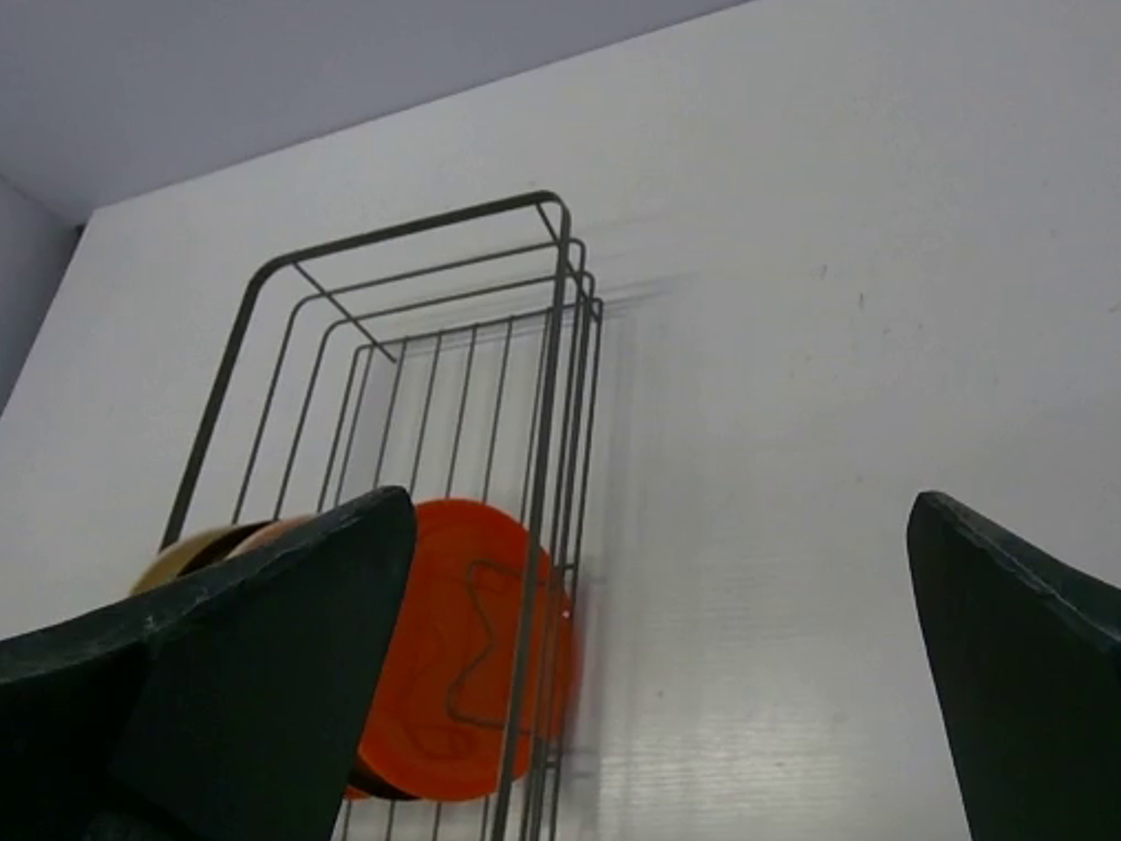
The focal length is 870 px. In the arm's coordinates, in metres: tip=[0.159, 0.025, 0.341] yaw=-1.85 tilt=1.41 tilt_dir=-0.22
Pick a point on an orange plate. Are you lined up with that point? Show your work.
Orange plate: at (433, 736)
Where the gripper would land if lowered vertically: (928, 757)
Offset right in the image ~ -0.224 m
Offset up in the image ~ 0.010 m
Image right, in the arm's axes = (cos(yaw), sin(yaw)) = (cos(-1.85), sin(-1.85)) = (-0.276, -0.961)
Image up, in the arm's axes = (-sin(yaw), cos(yaw)) = (0.961, -0.276)
Move = offset right * image right + offset up * image up = -0.224 * (-0.276, -0.961) + 0.010 * (0.961, -0.276) = (0.071, 0.213) m
New position = tip + move = (0.159, 0.025) + (0.071, 0.213) = (0.230, 0.238) m
Length of the move = sqrt(0.071**2 + 0.213**2) = 0.225 m
Lined up (within 0.02 m)? 0.225 >= 0.02, so no
